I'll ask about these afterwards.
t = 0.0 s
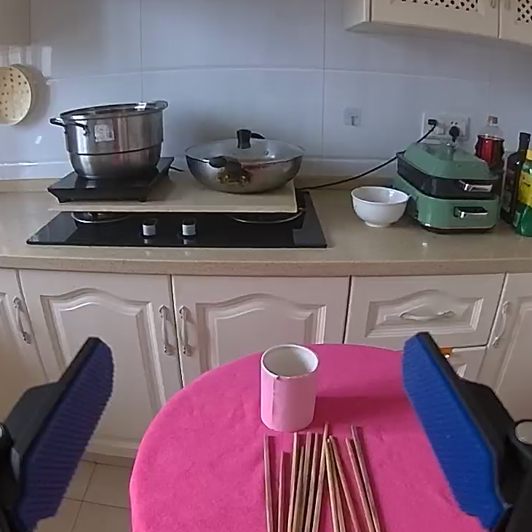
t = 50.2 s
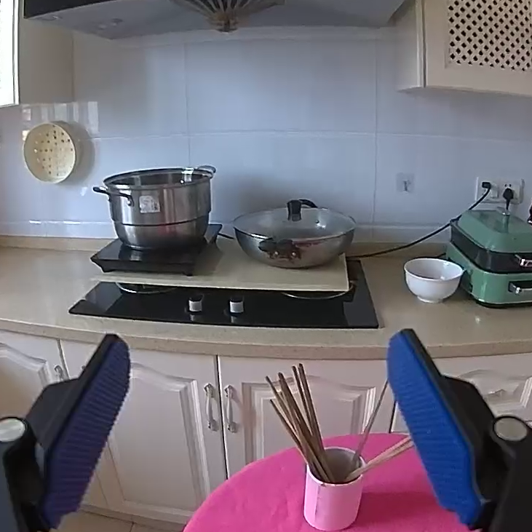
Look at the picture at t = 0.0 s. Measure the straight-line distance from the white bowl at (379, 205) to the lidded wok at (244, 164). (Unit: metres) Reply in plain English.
Close to 0.361 m.
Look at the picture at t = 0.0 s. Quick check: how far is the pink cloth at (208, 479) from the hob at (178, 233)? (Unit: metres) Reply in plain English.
Around 0.696 m, point to point.
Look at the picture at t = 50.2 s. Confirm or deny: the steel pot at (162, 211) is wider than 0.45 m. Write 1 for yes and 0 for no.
0
